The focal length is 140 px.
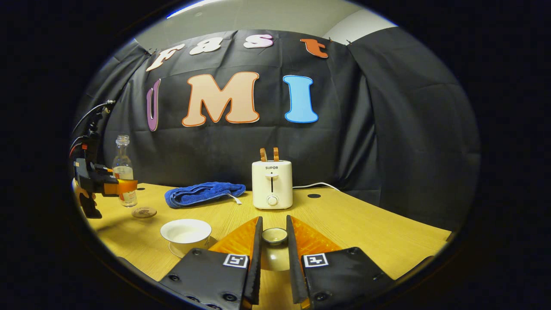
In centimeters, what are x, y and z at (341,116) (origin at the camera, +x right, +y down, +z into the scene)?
(35.6, -25.7, 65.8)

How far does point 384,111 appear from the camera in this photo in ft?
1.874

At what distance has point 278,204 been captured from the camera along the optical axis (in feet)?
1.361

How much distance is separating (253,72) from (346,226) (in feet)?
2.726

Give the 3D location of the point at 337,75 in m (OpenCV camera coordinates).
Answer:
(0.390, -0.598, 0.659)

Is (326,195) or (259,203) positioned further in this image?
(326,195)

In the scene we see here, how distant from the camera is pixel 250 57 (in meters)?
0.587

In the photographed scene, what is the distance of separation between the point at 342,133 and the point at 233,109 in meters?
0.571

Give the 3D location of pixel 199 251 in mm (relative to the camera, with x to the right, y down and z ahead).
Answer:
(-50, 69, 62)

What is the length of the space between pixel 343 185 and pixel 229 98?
2.605 ft

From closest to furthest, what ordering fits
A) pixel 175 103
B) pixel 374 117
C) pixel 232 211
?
pixel 232 211
pixel 175 103
pixel 374 117

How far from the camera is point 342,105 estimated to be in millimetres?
656

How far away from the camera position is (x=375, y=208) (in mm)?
343

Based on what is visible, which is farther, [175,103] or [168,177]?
[168,177]

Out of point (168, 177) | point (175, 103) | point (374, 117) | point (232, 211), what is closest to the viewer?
point (232, 211)

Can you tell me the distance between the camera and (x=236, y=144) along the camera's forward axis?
0.621 m

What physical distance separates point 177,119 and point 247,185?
0.537 metres

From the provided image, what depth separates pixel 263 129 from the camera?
632mm

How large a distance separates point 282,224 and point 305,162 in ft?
1.350

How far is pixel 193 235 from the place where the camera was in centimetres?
16.4

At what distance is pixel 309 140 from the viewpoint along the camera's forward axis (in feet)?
2.156

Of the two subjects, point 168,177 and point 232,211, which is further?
point 168,177

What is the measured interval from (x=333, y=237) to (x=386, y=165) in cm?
64.3
